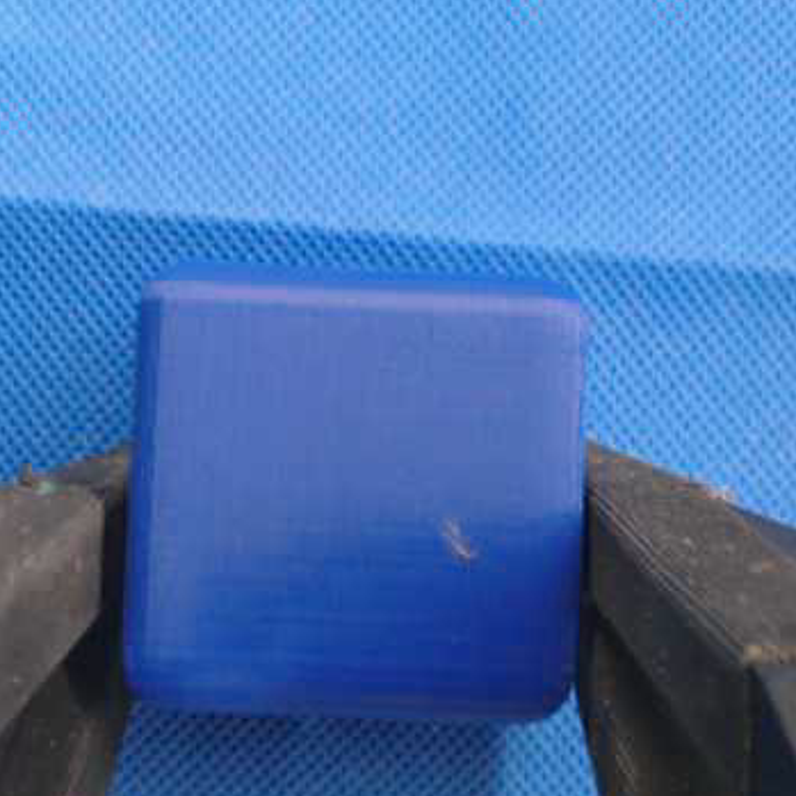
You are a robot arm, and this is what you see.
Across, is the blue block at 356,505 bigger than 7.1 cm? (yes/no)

No

